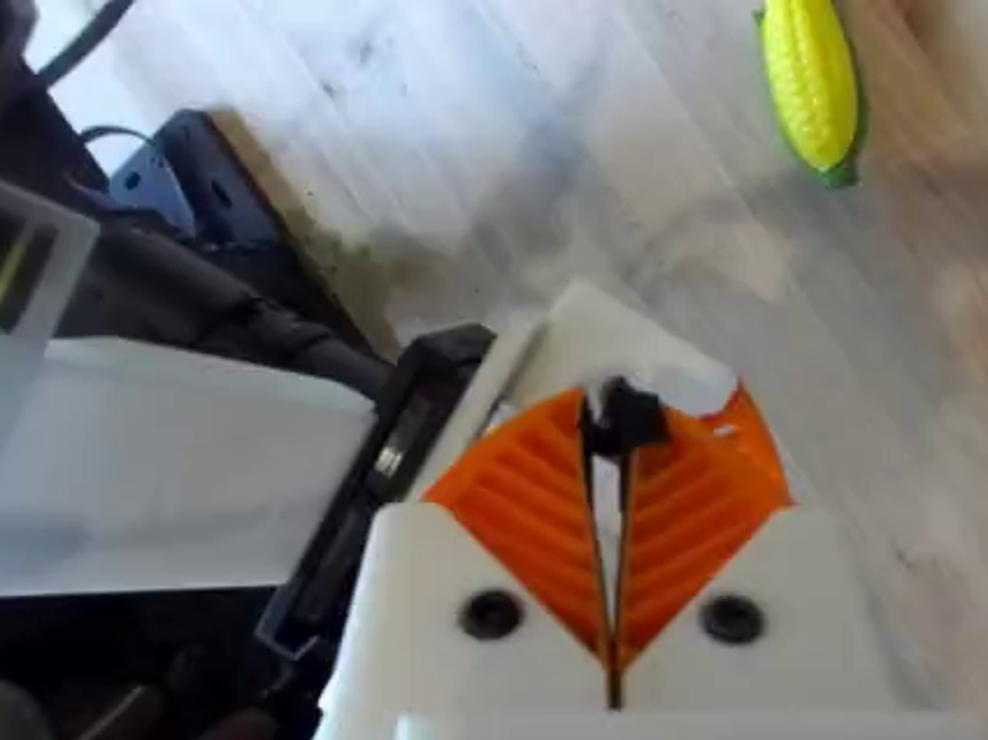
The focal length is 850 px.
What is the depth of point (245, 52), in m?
0.430
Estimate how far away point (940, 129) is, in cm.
36.9
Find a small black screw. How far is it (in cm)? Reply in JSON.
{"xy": [494, 608], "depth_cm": 12.7}
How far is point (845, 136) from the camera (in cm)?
34.8
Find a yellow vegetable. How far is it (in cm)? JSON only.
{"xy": [803, 38], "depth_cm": 34.2}
